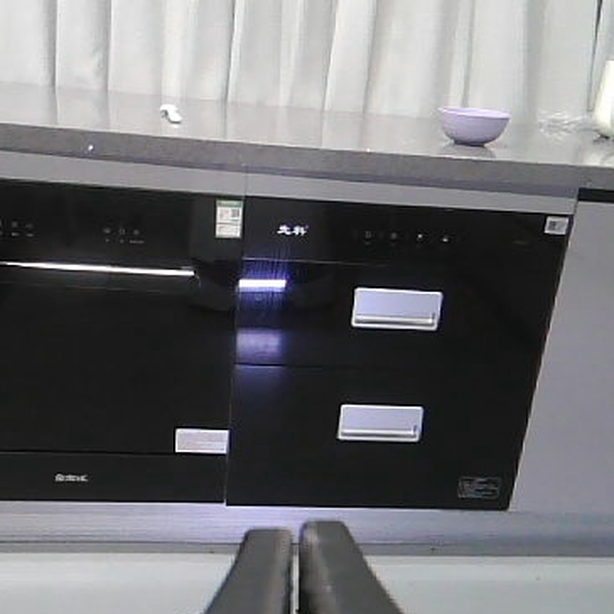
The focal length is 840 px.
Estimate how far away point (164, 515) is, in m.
1.671
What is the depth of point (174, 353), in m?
1.522
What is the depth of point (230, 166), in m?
1.392
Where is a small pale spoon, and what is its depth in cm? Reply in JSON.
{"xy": [171, 115], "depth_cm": 155.3}
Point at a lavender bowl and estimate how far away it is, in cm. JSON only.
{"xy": [476, 123], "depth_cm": 152.3}
